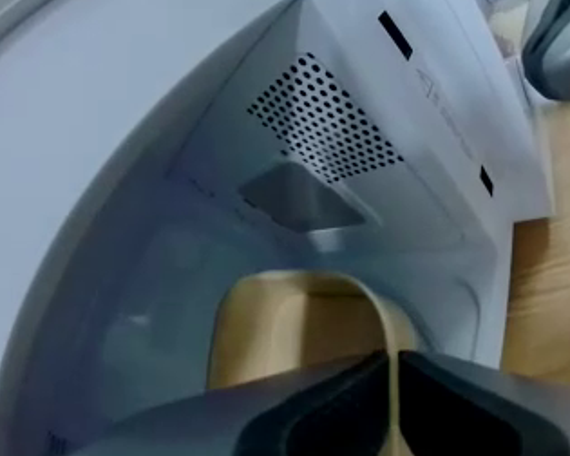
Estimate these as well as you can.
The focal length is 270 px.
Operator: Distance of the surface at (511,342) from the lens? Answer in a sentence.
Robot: The surface at (511,342) sits about 15.4 cm away.
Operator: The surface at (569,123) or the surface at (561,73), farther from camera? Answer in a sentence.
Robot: The surface at (569,123) lies farther out.
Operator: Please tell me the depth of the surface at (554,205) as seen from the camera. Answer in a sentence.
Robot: It's 14.8 cm away.
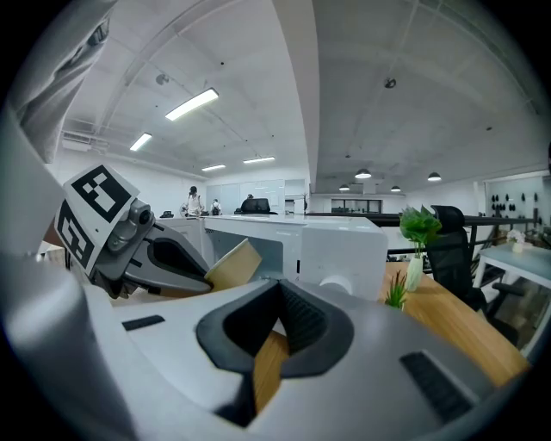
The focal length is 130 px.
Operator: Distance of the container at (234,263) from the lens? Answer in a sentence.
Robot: The container at (234,263) sits about 16.3 cm away.
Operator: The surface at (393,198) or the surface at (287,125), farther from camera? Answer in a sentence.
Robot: The surface at (393,198) lies farther out.
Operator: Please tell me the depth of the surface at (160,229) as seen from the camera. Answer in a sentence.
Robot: It's 13.5 cm away.
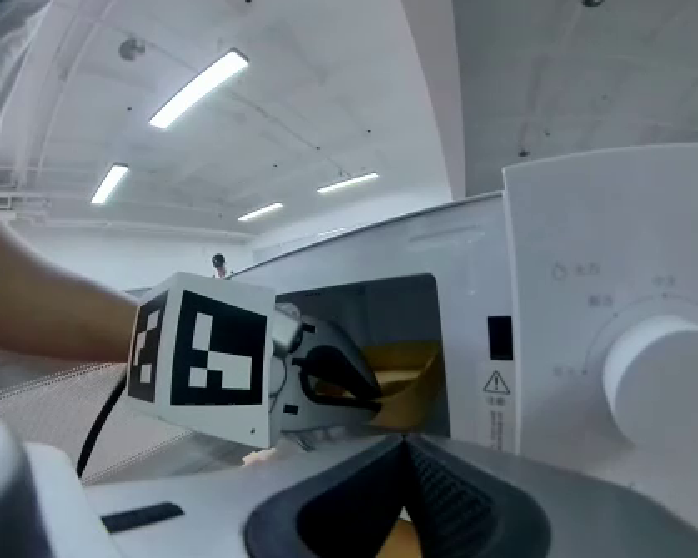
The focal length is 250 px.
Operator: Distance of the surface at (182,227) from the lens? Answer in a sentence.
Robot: The surface at (182,227) sits about 539.2 cm away.
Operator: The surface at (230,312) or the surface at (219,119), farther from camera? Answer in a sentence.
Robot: The surface at (219,119) lies farther out.
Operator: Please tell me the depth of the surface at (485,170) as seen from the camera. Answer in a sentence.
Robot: It's 501.3 cm away.
